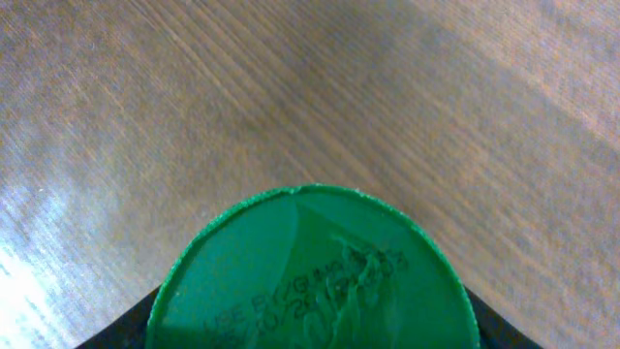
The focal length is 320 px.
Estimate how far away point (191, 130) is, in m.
0.167
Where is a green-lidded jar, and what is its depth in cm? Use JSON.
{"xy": [311, 270], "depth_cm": 6.4}
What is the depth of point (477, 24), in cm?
16.0
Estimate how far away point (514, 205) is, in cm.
14.2
